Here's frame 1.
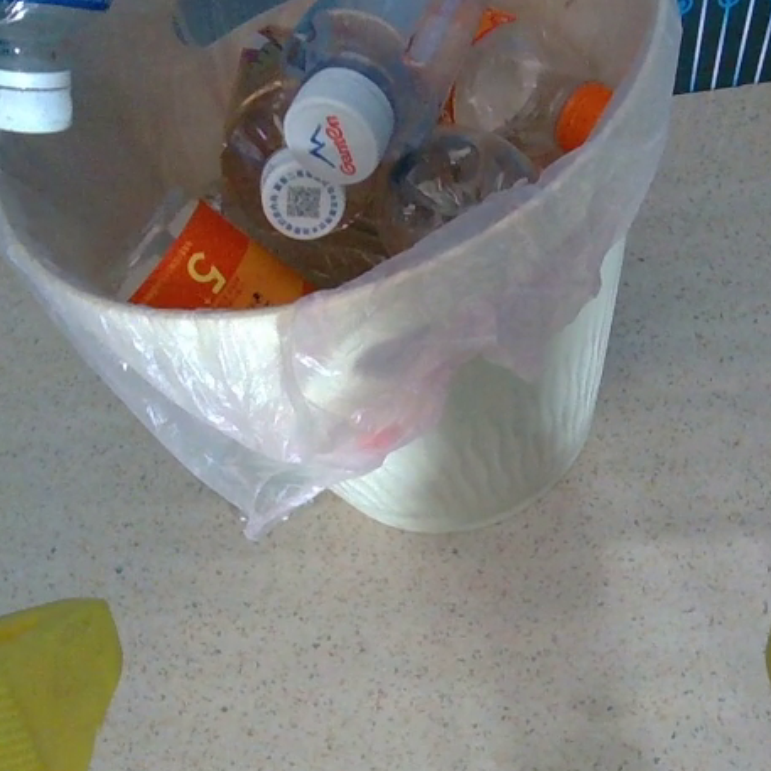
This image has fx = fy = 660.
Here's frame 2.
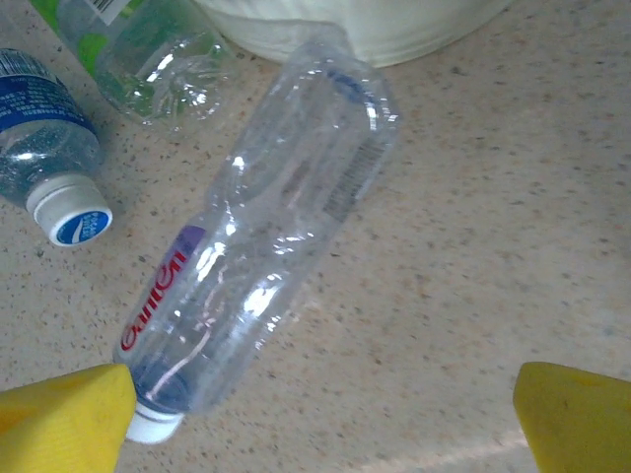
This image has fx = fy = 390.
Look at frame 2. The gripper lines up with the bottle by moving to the left.
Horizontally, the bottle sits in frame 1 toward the left.
